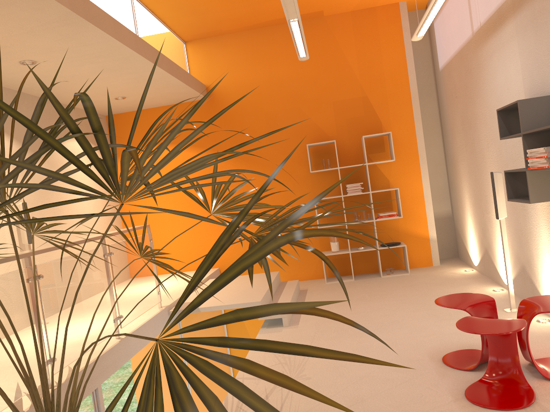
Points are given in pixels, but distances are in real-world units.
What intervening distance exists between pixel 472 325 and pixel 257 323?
4.82 m

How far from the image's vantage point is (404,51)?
22.5ft

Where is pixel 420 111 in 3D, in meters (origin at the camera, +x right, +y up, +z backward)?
(2.10, 1.36, -6.88)

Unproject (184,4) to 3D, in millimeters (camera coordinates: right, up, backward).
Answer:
(-1118, 2490, -5881)

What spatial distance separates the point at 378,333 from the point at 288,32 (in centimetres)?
468

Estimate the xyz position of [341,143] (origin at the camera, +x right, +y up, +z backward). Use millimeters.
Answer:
(981, 925, -7044)

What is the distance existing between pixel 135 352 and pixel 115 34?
284 centimetres

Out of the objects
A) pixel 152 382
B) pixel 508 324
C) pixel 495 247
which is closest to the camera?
pixel 152 382

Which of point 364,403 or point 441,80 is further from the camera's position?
point 441,80

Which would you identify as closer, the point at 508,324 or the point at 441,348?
the point at 508,324

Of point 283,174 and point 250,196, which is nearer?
point 250,196

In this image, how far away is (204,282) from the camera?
6522mm

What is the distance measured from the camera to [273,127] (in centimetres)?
716

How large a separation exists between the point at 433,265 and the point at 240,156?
329cm

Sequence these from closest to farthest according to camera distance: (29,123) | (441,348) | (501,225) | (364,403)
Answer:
(29,123)
(364,403)
(441,348)
(501,225)

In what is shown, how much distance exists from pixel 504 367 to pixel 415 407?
65cm

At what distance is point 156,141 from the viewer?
125 cm

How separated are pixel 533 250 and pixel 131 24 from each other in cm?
472

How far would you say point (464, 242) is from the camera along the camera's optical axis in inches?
265

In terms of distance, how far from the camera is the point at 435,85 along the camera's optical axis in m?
7.31

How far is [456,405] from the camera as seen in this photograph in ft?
9.36

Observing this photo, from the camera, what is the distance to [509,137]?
385 cm

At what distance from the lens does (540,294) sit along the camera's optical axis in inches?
170
